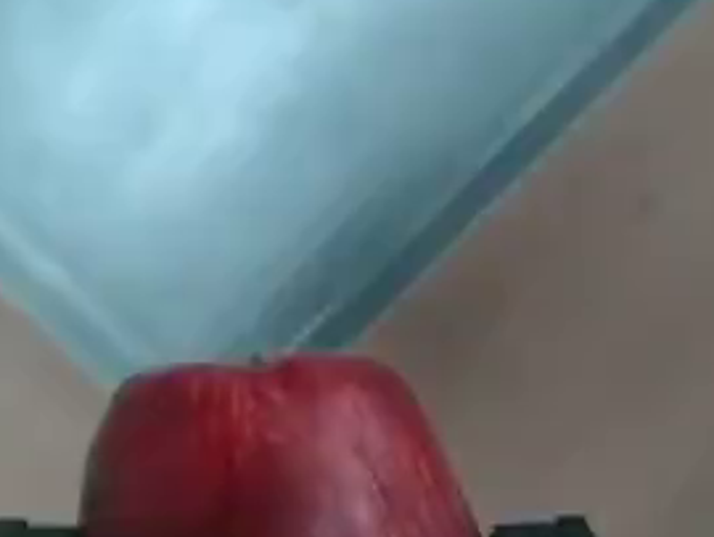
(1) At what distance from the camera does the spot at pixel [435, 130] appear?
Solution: 343 millimetres
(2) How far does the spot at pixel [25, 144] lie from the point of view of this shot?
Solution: 343 millimetres
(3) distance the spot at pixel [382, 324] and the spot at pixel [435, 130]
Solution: 70 millimetres
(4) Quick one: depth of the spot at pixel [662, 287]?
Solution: 358 millimetres
